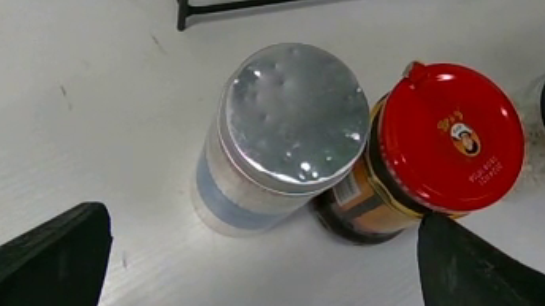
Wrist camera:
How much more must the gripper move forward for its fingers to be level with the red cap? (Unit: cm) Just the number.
9.0
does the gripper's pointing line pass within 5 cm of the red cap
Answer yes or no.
no
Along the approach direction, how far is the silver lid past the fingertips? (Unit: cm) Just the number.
7.5
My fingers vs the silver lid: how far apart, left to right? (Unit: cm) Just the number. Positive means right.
0.9
